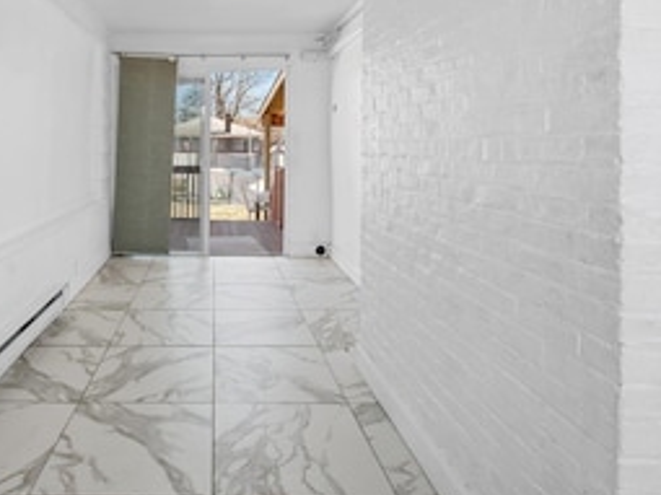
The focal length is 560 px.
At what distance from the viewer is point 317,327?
13.3ft

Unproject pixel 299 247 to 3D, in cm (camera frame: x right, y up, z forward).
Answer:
(-46, 6, 640)

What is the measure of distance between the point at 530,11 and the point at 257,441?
192 cm

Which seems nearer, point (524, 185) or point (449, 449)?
point (524, 185)

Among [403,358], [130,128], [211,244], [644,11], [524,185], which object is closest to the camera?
[644,11]

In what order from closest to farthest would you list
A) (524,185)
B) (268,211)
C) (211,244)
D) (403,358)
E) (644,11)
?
1. (644,11)
2. (524,185)
3. (403,358)
4. (211,244)
5. (268,211)

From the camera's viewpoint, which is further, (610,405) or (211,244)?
(211,244)

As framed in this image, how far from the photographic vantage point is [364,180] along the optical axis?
310 centimetres

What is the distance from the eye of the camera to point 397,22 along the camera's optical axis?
2438 mm

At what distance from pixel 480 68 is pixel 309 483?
158cm

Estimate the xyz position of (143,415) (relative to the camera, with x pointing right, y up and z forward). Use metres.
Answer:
(-0.90, -0.75, 2.60)

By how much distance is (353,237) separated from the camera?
5.59m

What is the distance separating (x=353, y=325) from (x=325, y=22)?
10.1ft

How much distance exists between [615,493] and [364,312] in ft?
5.96

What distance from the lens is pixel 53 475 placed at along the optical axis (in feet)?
6.85

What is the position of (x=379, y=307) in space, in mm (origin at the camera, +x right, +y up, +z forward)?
(173, -249, 2922)

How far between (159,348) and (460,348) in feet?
6.71

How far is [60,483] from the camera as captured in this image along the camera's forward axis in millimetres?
2051

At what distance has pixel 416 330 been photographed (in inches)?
96.3

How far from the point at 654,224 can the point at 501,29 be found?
2.22 ft

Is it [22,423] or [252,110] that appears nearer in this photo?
[22,423]

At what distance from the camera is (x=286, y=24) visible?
5446mm

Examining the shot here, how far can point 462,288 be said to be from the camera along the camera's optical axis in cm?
201
